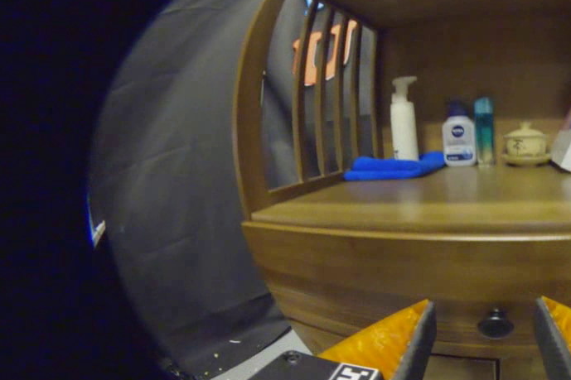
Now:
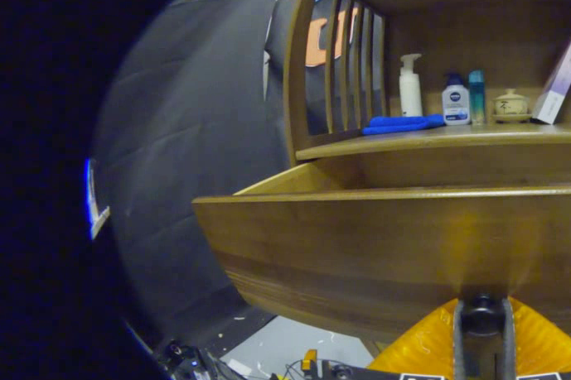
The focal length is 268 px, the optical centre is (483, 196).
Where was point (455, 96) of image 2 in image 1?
[458, 130]
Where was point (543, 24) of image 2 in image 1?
[563, 40]
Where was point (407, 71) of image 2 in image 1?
[400, 98]
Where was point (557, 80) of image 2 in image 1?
out of view
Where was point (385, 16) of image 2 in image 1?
[377, 29]
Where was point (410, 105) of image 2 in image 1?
[403, 142]
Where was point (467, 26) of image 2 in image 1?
[473, 42]
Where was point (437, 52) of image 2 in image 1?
[437, 74]
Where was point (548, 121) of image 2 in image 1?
out of view
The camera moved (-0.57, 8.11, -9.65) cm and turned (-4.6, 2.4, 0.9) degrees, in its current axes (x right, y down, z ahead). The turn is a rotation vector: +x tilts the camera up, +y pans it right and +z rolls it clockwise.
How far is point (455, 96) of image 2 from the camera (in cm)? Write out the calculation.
In image 1: (458, 130)
Lens distortion: too large to triangulate
Estimated depth ≈ 55.0 cm
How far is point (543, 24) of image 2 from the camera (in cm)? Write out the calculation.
In image 1: (563, 40)
Lens distortion: too large to triangulate
Estimated depth ≈ 50.1 cm
